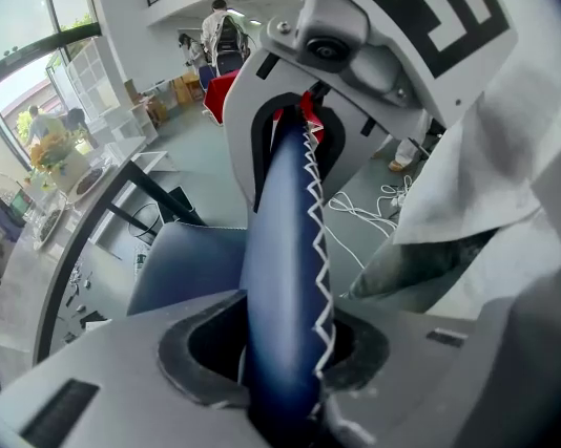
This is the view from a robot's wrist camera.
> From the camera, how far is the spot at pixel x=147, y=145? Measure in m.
~1.91 m
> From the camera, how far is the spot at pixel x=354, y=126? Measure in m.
~0.08 m
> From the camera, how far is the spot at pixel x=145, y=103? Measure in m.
~1.94 m
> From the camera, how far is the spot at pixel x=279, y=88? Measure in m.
~0.07 m
